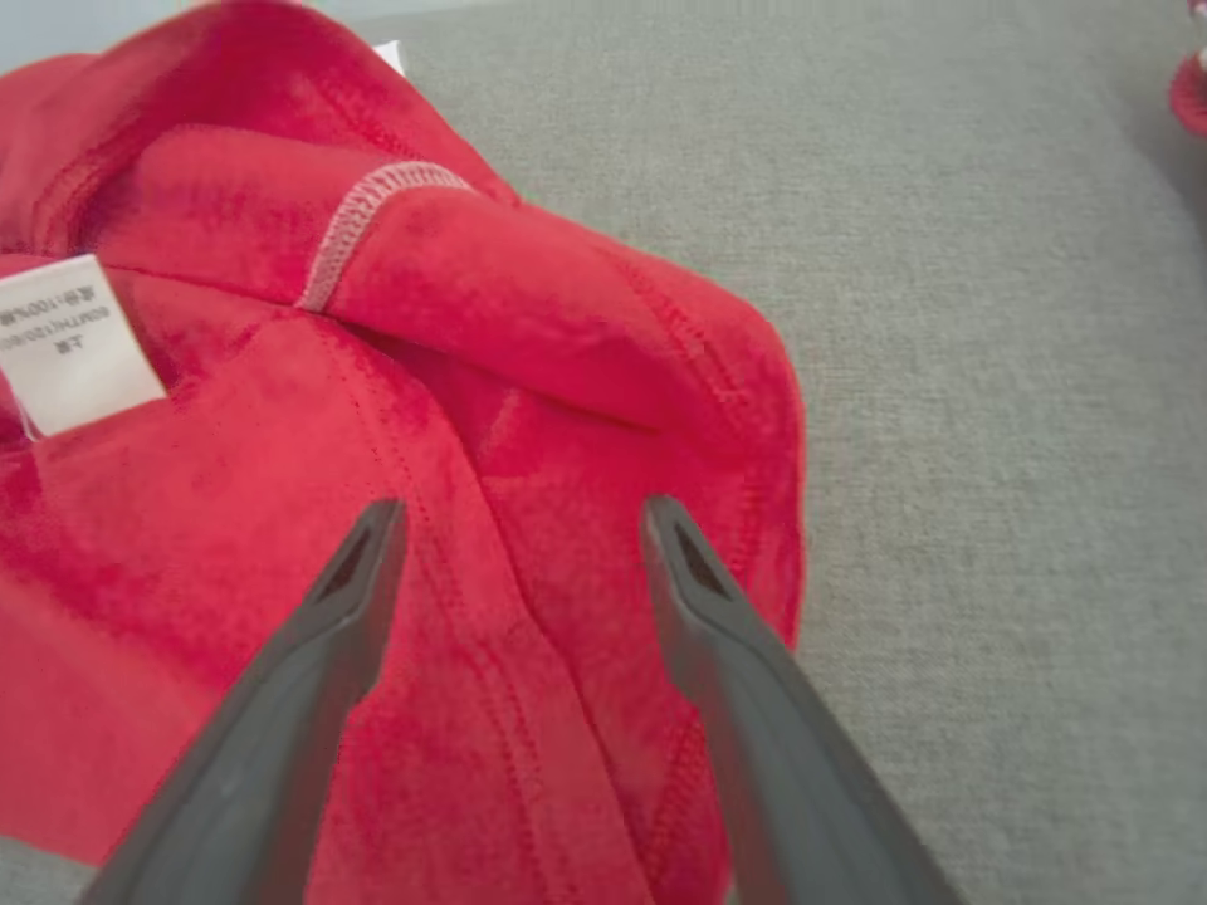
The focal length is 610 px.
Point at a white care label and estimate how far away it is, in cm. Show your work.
Pixel: (48, 316)
Edges: (4, 374), (122, 312)
Apparent size = √((122 − 4)² + (374 − 312)²) = 133 px
Physical size ≈ 2.7 cm
Depth = focal length × physical size ÷ apparent size = 610 × 2.7 ÷ 133 = 12.4 cm
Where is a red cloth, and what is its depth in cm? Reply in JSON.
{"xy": [20, 595], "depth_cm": 12.4}
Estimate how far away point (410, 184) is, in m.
0.12
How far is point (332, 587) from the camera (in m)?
0.09
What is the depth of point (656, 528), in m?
0.10
